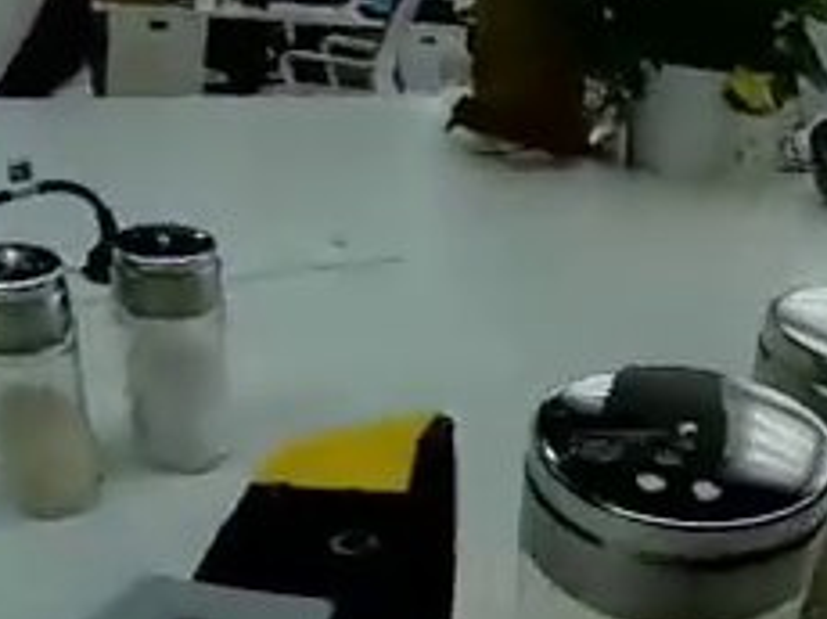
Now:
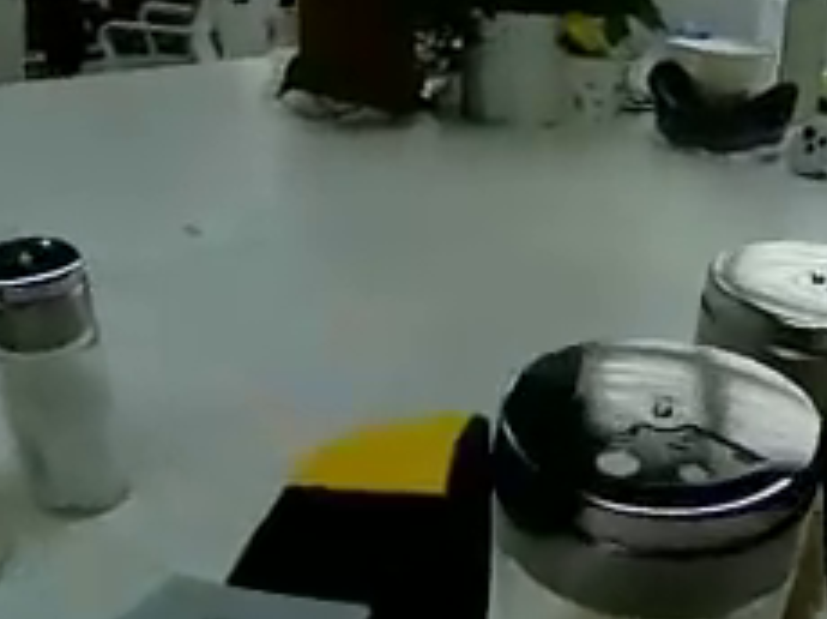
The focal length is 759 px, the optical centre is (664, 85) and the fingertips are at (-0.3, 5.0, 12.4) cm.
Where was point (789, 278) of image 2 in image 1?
out of view
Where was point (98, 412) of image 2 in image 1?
[210, 386]
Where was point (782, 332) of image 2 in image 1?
[824, 372]
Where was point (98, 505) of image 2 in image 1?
[193, 467]
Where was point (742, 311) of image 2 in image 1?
[791, 349]
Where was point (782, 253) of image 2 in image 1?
out of view
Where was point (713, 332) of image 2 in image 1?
[766, 370]
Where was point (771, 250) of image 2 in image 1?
out of view
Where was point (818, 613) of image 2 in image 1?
out of view
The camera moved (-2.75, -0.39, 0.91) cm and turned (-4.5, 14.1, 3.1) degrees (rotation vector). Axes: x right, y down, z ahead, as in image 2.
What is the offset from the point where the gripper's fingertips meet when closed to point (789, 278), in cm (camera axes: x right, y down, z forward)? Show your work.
Same point in image 1: out of view, so can't triangulate
Depth ≈ 17.6 cm
Right of the camera ≈ 3.0 cm
Down from the camera ≈ 4.6 cm
From the fingertips = (right, down, depth) - fingertips = (3.0, 4.6, 17.6) - (-0.3, 5.0, 12.4) = (3.3, -0.4, 5.2) cm
Would the fingertips close on that exact spot? no
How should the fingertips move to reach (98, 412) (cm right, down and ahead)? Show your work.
Same point in image 1: (210, 386)
Lens distortion: too large to triangulate
Depth ≈ 17.8 cm
Right of the camera ≈ -18.4 cm
Down from the camera ≈ 10.6 cm
From the fingertips = (right, down, depth) - fingertips = (-18.4, 10.6, 17.8) - (-0.3, 5.0, 12.4) = (-18.1, 5.6, 5.4) cm
Would the fingertips close on that exact spot? no
